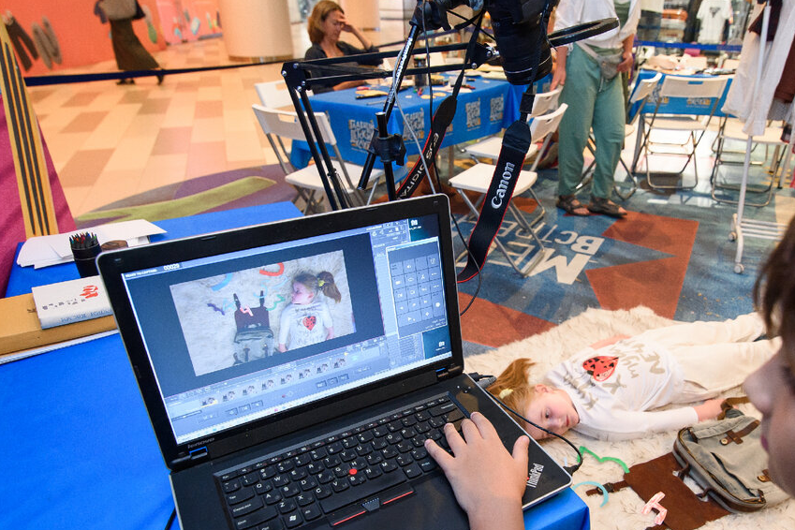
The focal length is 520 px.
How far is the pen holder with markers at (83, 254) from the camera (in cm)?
119.7
